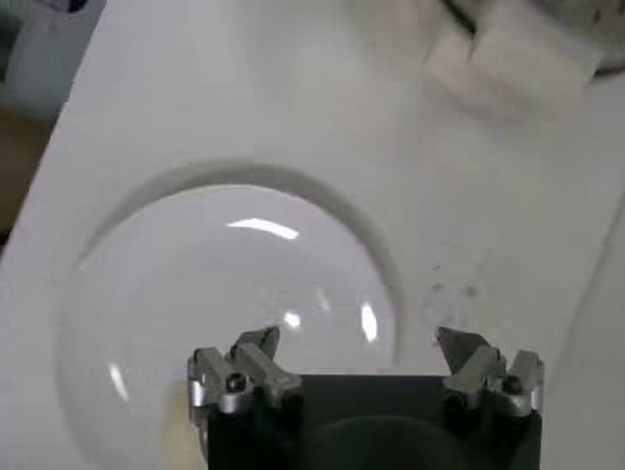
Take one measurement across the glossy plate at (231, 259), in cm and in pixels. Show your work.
Real span: about 30.6 cm
Opposite edges: (59, 392), (358, 240)
Apparent span = sqrt((358 - 59)^2 + (392 - 240)^2) = 335 px
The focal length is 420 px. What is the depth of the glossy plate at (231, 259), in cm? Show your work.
Distance = focal length * real span / apparent span = 420 * 30.6 / 335 = 38.4 cm
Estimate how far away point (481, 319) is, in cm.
48.8
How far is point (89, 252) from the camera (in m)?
0.387
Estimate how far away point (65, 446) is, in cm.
39.5
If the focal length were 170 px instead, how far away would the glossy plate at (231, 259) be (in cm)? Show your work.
Distance = focal length * real span / apparent span = 170 * 30.6 / 335 = 15.5 cm
